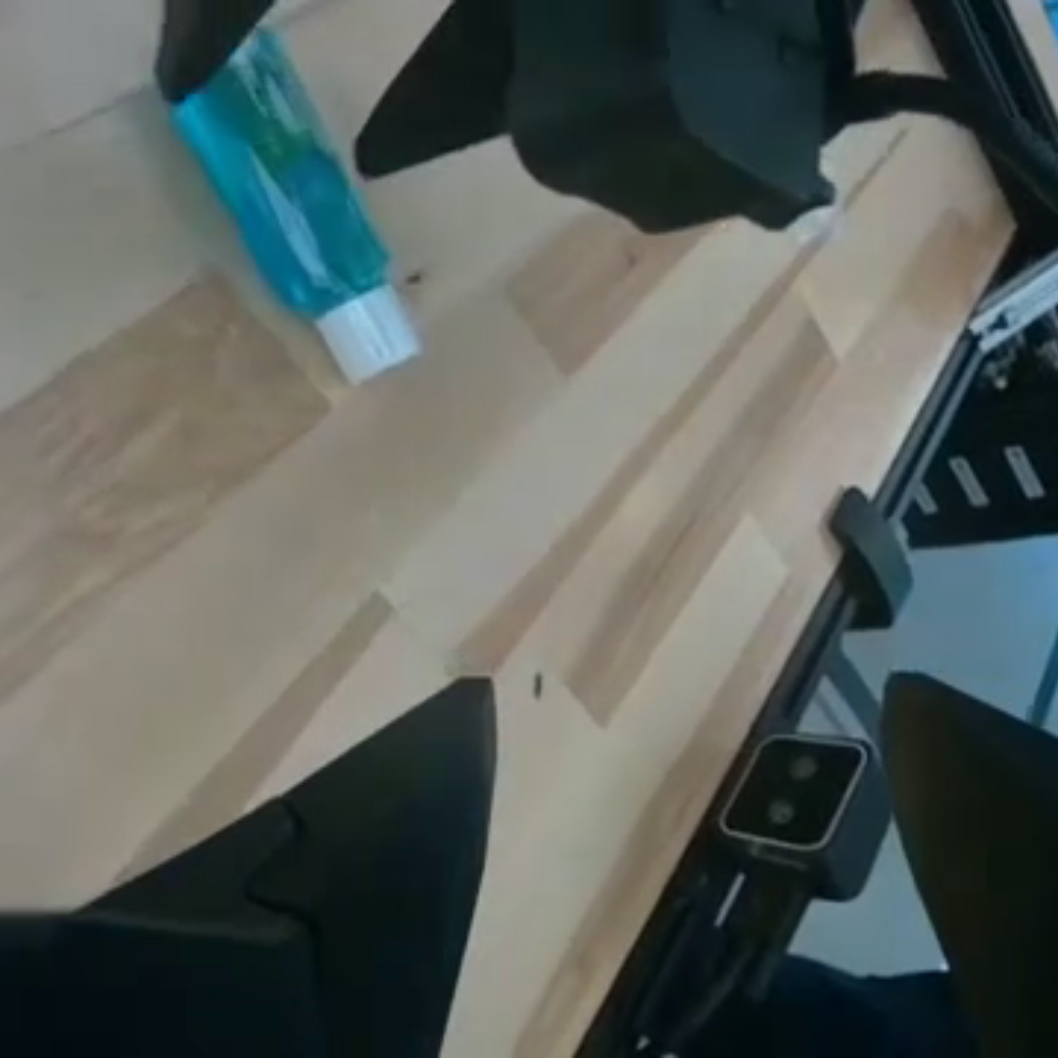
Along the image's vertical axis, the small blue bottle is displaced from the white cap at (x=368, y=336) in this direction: up.
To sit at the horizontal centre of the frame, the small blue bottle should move right.
